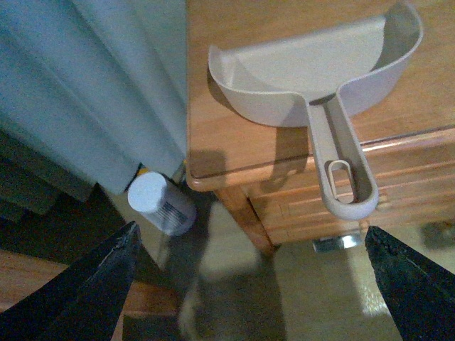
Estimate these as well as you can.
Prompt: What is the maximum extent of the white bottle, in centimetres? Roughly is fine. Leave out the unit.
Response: 21

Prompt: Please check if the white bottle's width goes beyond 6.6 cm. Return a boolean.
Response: True

